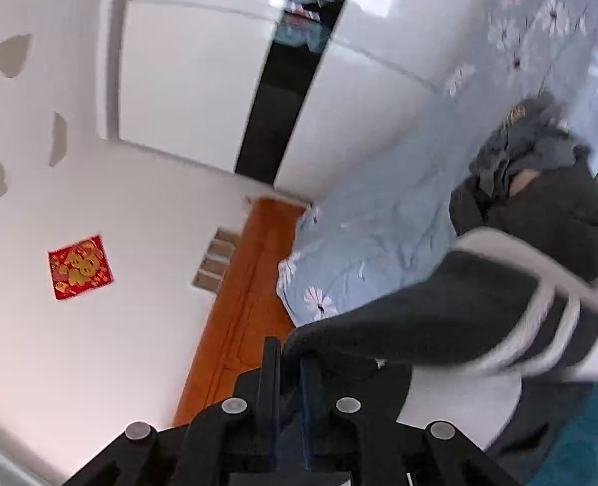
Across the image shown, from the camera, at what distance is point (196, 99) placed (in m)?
1.68

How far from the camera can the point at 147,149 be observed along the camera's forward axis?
2027 millimetres

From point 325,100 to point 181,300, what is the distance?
4.238 feet

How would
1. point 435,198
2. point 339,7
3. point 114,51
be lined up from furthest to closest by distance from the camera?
1. point 114,51
2. point 339,7
3. point 435,198

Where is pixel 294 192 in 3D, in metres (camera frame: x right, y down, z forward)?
(-0.029, -0.337, 2.032)

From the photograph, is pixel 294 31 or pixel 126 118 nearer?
pixel 294 31

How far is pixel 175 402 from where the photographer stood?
1.05 m

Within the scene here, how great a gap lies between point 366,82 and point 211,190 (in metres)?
1.13

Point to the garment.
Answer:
[461,308]

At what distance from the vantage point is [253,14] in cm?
126.9

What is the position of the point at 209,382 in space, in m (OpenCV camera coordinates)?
(-0.333, 0.522, 1.034)

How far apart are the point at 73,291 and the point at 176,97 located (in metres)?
1.31

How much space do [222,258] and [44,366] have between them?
1074 millimetres

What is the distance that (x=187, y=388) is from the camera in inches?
39.68

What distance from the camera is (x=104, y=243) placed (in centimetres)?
144.6

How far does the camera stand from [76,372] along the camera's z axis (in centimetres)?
99.5

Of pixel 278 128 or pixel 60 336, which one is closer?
pixel 60 336

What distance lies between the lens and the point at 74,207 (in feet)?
5.05
